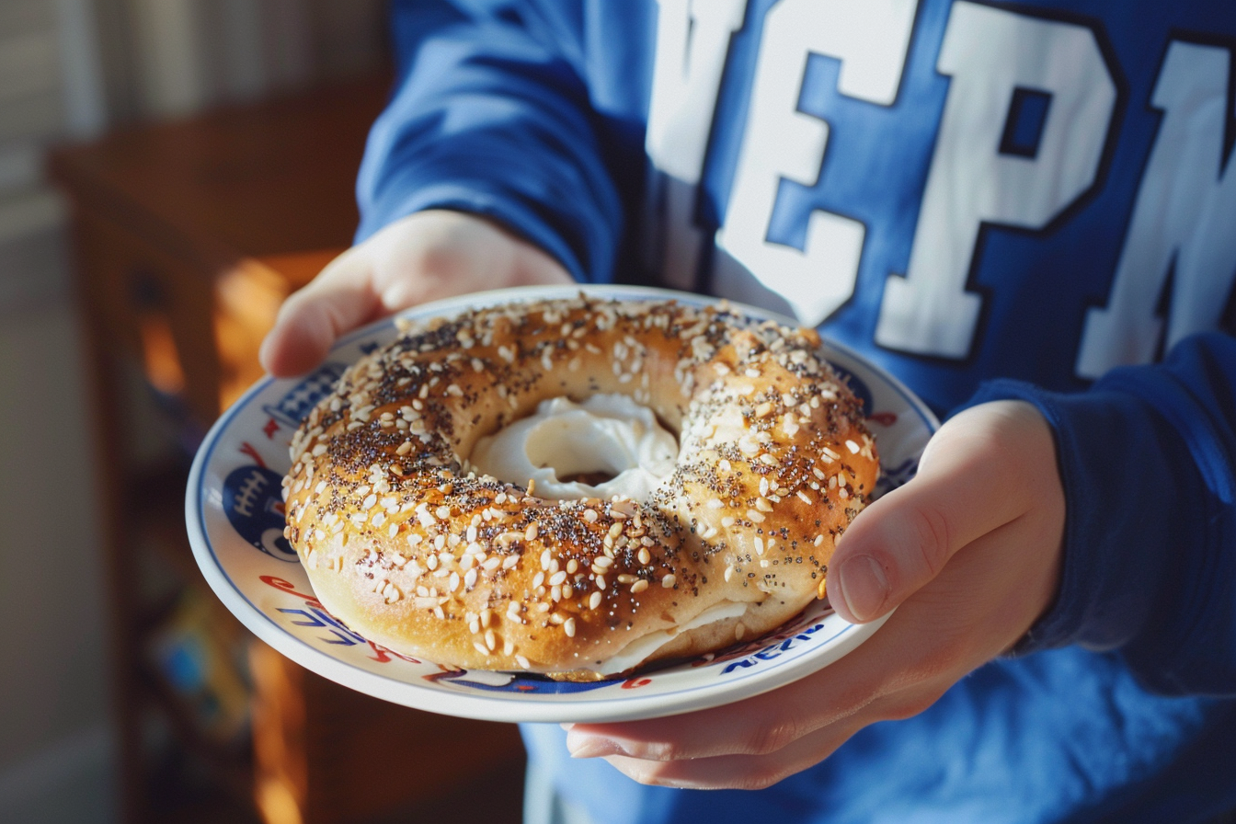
i need the depth for the blue and white patterned plate at <414, 682>
Report lengths in inches.
Answer: 13.6 in
i need the depth for the bagel at <581, 532>
Report lengths in inches.
Answer: 14.7 in
i need the depth for point <353, 580>
Report lengths in inches.
Answer: 14.7 in
i need the depth for point <600, 547>
Report lengths in inches.
Answer: 14.6 in
i need the depth for point <1158, 405>
Report lengths in inches.
Answer: 16.0 in
i need the depth for point <730, 128>
Report lengths in inches.
Answer: 19.0 in
Measure how far the blue and white patterned plate at <414, 682> and the bagel at <581, 532> are from each other. Report lengths in inches.
Answer: 2.2 in
Now find how far point <1158, 405> is from point <730, 128>. Report lengths in inches.
Answer: 6.3 in
